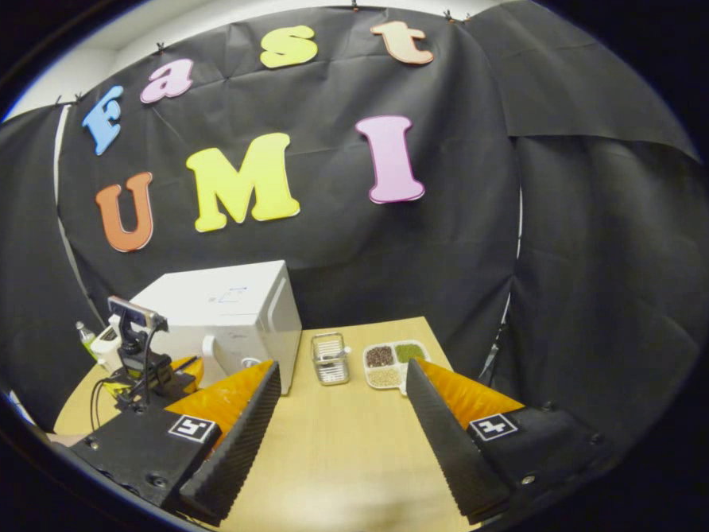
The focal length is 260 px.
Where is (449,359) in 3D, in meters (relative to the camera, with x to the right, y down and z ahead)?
(0.419, 0.454, 0.985)

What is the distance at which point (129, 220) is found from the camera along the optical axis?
2.180ft

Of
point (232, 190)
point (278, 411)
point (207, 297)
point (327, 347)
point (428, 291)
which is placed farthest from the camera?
point (428, 291)

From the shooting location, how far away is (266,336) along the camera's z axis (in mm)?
441

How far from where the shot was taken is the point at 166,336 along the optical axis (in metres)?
0.397

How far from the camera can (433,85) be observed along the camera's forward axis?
60.2 centimetres

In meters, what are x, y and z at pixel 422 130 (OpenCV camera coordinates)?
(0.220, -0.476, 0.667)

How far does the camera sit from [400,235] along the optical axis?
2.574 ft

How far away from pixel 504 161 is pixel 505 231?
0.283m

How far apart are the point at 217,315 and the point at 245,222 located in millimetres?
436

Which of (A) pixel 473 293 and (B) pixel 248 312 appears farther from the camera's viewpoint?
(A) pixel 473 293

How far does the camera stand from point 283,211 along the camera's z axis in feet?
2.457

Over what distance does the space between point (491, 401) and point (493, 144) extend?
0.907m

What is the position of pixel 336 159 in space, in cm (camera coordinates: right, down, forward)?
(-4.9, -36.4, 70.6)

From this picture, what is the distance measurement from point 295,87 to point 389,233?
63.0 cm

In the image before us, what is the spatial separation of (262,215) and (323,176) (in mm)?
235

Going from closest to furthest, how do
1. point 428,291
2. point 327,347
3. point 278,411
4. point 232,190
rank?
1. point 278,411
2. point 327,347
3. point 232,190
4. point 428,291

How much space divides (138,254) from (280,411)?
2.743ft

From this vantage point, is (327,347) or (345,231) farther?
(345,231)

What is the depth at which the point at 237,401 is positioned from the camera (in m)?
0.092

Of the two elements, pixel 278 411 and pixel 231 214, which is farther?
pixel 231 214

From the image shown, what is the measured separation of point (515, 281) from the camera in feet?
2.768

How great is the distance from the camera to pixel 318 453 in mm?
334
